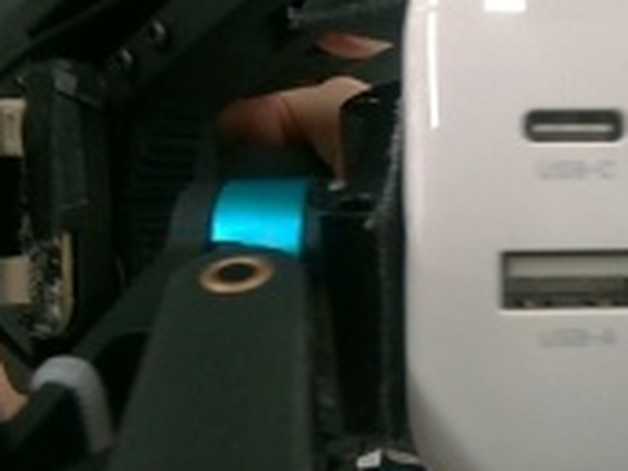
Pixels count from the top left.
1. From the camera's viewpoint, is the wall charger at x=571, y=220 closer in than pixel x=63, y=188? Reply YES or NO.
YES.
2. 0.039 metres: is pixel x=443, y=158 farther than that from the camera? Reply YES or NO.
YES.
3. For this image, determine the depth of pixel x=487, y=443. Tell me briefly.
Maybe 0.079 metres.
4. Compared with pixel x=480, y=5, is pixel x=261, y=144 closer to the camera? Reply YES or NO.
NO.
